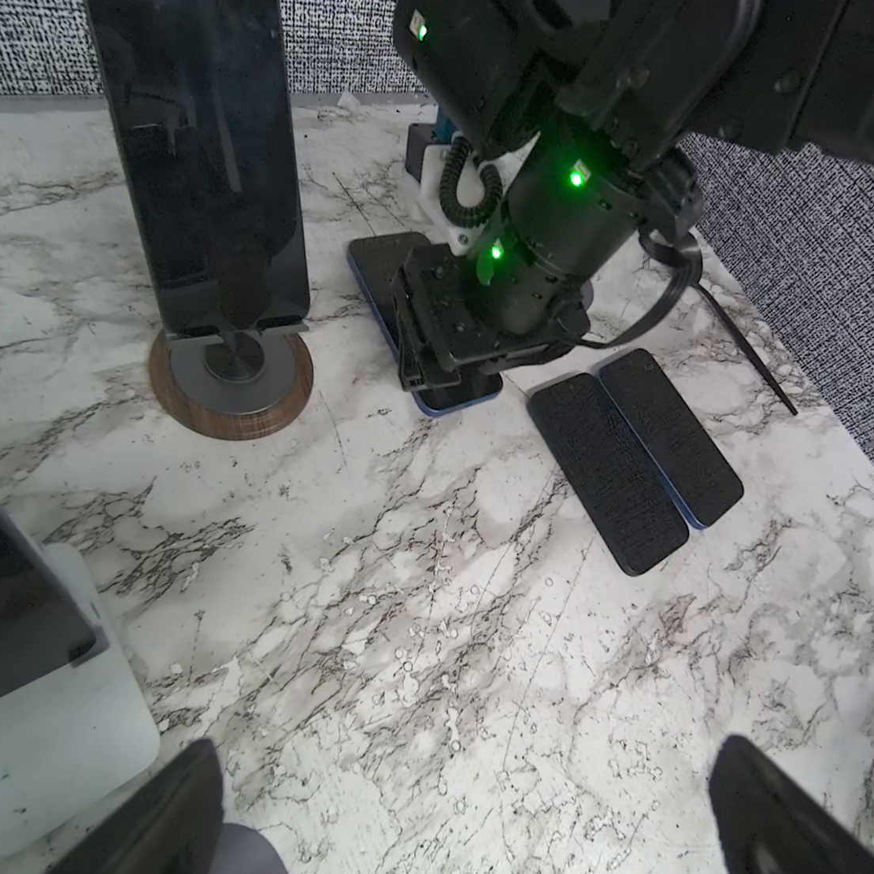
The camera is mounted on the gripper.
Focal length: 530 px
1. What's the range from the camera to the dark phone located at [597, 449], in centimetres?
Somewhere near 40.1cm.
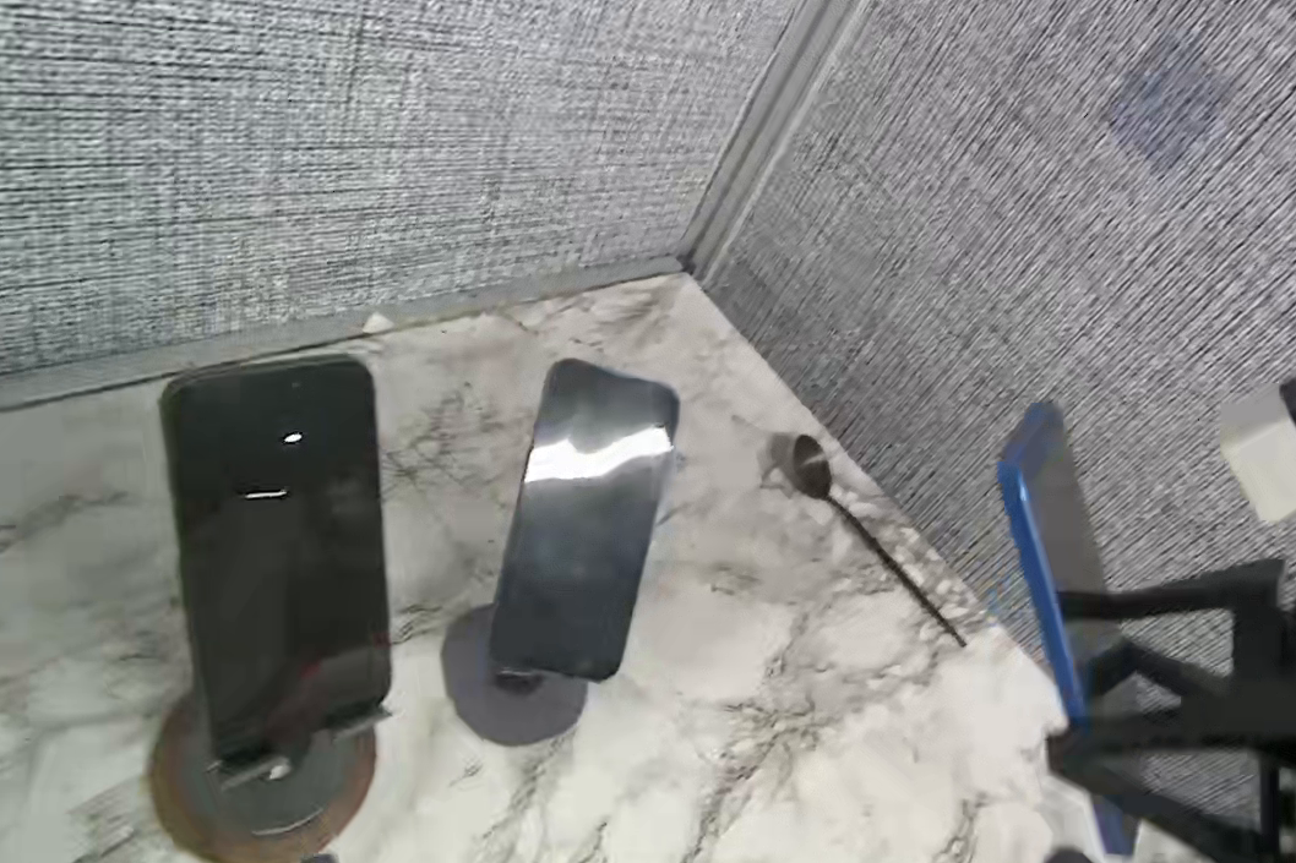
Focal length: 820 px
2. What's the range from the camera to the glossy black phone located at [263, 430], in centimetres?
Somewhere near 29.0cm.
